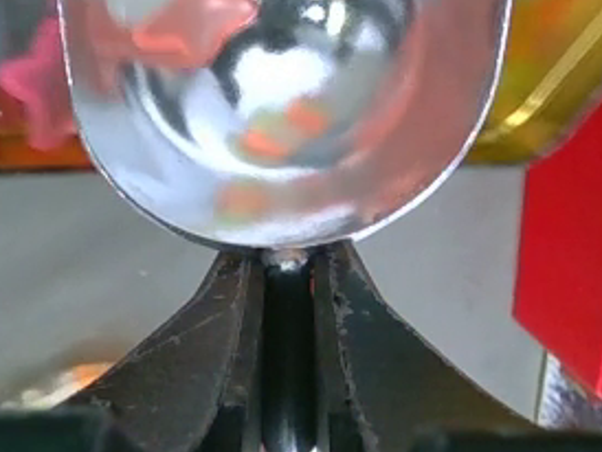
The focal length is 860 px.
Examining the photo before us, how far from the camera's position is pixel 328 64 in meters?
0.110

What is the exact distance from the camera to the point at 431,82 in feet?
0.374

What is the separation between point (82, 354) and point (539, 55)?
15.2 cm

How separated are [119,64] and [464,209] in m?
0.237

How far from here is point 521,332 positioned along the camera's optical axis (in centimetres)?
43.5

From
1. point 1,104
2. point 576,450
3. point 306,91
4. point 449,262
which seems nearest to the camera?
point 576,450

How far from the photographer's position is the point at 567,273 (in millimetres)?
354

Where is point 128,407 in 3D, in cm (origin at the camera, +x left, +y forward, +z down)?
(1.5, 7.7, 1.6)

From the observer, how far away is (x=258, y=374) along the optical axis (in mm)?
88

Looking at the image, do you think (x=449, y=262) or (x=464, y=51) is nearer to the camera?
(x=464, y=51)

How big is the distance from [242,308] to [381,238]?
0.672 ft

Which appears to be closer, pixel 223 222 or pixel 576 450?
pixel 576 450

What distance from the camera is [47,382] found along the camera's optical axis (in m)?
0.250

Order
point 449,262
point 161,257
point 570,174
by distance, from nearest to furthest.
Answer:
1. point 161,257
2. point 570,174
3. point 449,262

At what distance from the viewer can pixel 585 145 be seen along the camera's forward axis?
300 mm

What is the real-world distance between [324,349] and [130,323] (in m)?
0.172

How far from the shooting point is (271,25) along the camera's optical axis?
10.8 centimetres

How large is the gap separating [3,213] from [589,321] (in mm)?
246

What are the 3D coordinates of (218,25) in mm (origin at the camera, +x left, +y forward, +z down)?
(11, 108, -26)

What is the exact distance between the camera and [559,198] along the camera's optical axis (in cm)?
33.2

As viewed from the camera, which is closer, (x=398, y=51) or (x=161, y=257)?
(x=398, y=51)

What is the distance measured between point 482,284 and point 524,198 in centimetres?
4.5

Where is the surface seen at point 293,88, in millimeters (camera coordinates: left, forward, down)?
(1, 111, -18)
